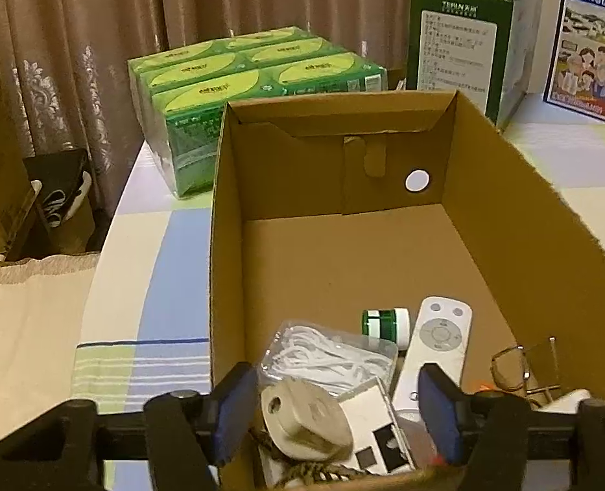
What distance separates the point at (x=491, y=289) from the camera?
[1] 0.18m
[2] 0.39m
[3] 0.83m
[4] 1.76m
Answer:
2
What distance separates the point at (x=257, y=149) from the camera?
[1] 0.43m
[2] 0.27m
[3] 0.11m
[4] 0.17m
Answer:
1
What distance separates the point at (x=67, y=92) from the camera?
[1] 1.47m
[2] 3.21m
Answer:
1
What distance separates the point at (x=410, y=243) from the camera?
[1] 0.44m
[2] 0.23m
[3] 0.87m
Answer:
1
